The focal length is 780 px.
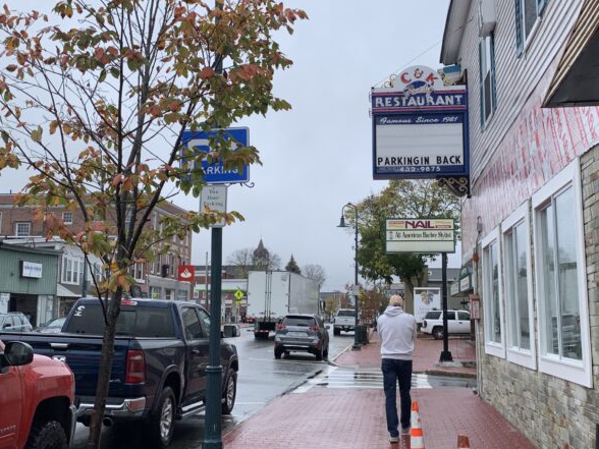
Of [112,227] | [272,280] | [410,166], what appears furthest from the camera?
[272,280]

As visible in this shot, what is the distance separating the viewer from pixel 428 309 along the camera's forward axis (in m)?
47.1

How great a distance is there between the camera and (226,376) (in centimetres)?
1249

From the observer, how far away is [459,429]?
1065cm

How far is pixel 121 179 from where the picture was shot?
3936 millimetres

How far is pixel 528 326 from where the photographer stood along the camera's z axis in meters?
9.68

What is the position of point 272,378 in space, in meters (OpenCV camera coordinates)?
(-0.67, 3.89, 19.92)

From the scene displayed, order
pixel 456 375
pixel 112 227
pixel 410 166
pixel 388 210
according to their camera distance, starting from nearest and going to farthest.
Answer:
pixel 112 227, pixel 410 166, pixel 456 375, pixel 388 210

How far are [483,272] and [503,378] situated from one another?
309 cm

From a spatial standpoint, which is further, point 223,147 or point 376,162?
point 376,162

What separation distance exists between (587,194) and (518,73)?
375cm

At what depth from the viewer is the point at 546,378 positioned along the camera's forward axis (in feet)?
26.7

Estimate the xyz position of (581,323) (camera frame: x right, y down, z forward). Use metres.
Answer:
(2.40, 0.84, 6.51)

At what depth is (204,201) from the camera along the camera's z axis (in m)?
8.58

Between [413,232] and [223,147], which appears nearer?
[223,147]

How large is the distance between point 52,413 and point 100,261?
136 inches

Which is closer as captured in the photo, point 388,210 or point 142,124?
point 142,124

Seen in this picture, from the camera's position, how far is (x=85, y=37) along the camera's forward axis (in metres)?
4.31

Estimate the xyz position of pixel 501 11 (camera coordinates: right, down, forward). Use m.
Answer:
(2.97, -3.12, 11.22)

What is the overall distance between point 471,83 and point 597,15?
11063mm

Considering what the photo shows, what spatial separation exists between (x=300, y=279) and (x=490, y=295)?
29476 mm

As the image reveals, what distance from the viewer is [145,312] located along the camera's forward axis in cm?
1086

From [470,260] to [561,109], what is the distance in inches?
374
